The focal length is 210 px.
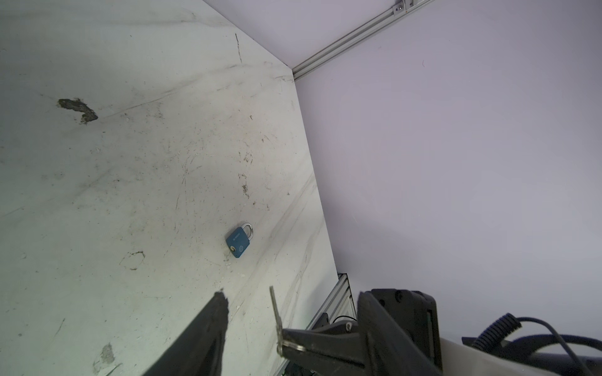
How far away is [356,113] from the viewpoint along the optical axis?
714 mm

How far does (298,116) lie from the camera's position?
714mm

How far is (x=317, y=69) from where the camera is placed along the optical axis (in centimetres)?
77.0

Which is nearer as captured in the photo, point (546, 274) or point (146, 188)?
point (146, 188)

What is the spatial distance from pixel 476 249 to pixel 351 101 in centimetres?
54.9

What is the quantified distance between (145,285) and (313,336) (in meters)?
0.227

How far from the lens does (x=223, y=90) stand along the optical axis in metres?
0.436

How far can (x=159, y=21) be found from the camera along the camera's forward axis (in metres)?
0.344

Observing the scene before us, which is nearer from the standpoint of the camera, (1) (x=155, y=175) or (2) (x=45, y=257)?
(2) (x=45, y=257)

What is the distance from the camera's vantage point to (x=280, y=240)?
0.490m

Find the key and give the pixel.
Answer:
[275, 312]

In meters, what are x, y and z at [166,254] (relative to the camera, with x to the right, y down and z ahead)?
(-0.171, 0.086, 0.280)

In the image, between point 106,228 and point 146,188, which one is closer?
point 106,228

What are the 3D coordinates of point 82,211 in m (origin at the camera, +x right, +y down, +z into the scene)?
(-0.222, 0.025, 0.220)

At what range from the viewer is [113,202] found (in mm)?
244

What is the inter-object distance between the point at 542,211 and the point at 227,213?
73.4 cm

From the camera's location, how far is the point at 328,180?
0.785 metres

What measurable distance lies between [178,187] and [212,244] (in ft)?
0.321
